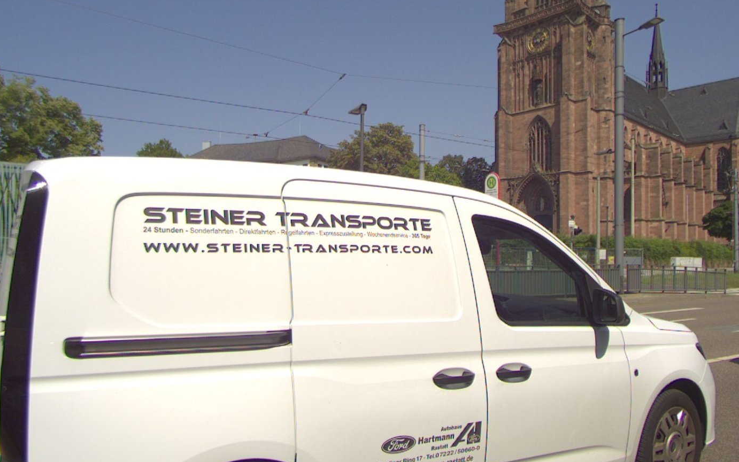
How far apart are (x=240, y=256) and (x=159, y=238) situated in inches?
12.0

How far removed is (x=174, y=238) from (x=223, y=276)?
21 centimetres

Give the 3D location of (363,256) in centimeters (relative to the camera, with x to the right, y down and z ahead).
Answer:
(-3, 10, 219)

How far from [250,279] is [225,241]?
17 centimetres

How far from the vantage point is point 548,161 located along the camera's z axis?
72107mm

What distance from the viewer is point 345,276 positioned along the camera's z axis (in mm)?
2122

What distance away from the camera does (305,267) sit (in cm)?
202

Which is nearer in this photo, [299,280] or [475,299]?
[299,280]

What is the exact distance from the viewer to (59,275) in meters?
1.60

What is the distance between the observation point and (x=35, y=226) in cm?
159

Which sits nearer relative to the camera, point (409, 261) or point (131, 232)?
point (131, 232)

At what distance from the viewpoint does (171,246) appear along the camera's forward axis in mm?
1815

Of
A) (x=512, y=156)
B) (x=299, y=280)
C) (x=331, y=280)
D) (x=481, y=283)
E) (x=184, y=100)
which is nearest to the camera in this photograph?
(x=184, y=100)

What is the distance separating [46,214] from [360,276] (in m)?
1.15

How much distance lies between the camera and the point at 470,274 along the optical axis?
2475 millimetres

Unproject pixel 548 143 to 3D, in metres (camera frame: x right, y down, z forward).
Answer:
(23.86, -11.19, 72.36)

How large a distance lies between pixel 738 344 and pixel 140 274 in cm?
967

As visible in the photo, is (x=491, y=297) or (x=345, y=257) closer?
(x=345, y=257)

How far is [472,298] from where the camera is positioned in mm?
2437

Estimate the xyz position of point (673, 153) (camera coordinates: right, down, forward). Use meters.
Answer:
(44.68, -10.91, 80.54)

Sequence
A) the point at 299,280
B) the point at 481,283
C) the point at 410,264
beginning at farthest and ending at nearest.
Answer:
the point at 481,283, the point at 410,264, the point at 299,280

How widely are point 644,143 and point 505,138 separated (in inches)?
720

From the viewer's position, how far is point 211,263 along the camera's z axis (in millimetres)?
1814
